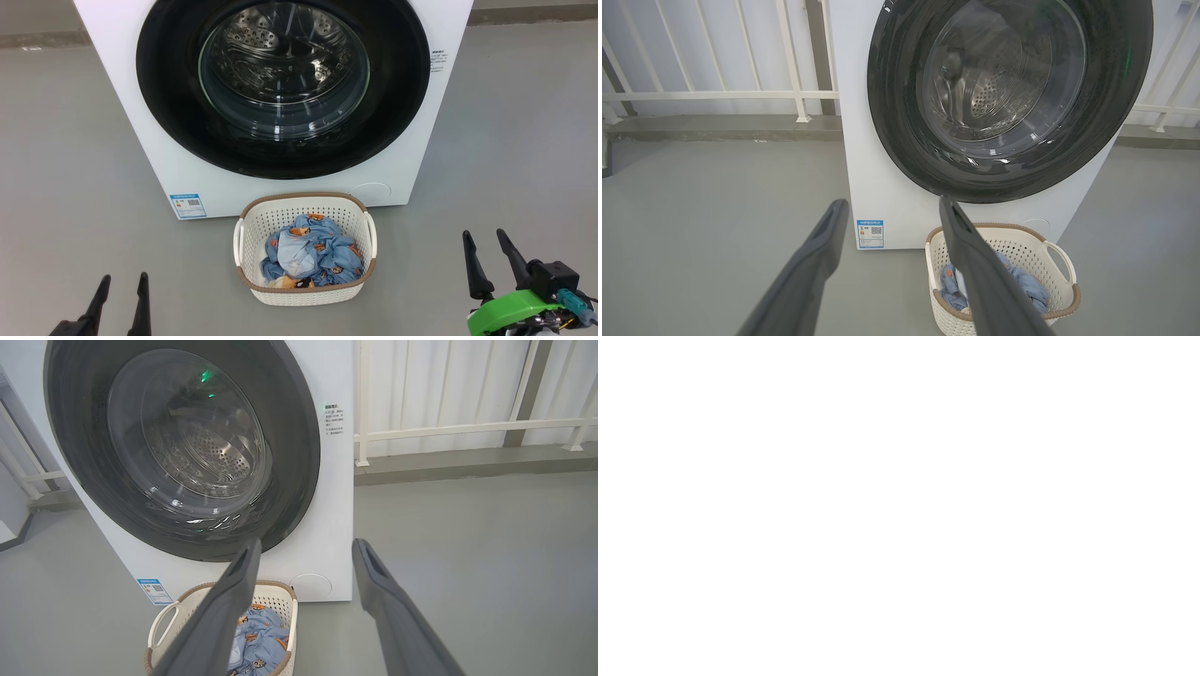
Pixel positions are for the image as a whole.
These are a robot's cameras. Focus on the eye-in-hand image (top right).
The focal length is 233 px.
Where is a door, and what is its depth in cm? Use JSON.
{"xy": [905, 140], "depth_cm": 42.6}
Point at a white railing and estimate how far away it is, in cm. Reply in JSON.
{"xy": [719, 93], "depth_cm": 114.8}
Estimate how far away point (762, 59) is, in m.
1.103
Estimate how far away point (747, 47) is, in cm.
104.9
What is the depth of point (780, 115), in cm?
131.8
